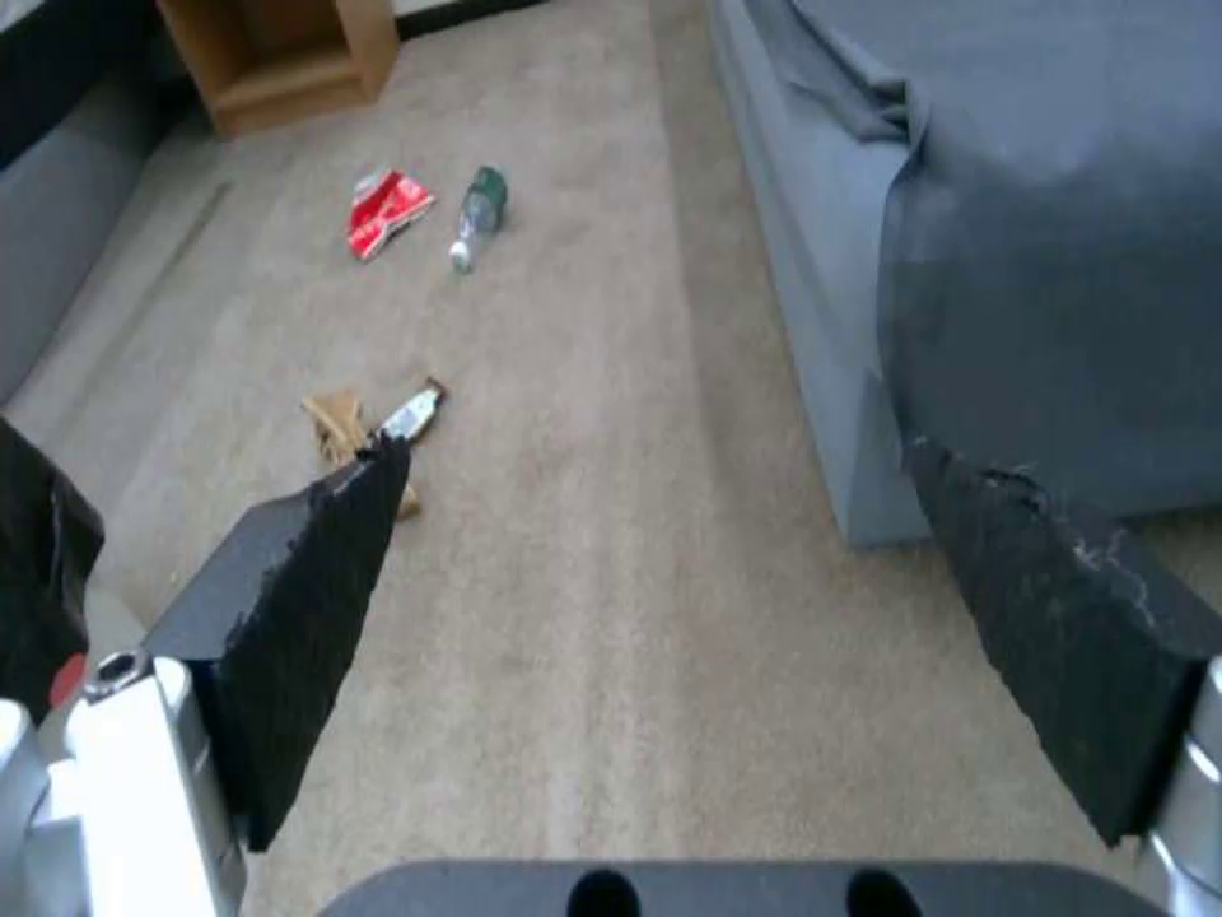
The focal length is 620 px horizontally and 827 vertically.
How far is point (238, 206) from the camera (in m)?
1.293
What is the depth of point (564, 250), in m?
0.967
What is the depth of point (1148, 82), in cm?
32.7
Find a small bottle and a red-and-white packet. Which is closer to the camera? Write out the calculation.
Small bottle: at (481, 214), depth ≈ 99.6 cm
Red-and-white packet: at (388, 201), depth ≈ 111.2 cm
Depths: 99.6 < 111.2
Closer to the camera: small bottle
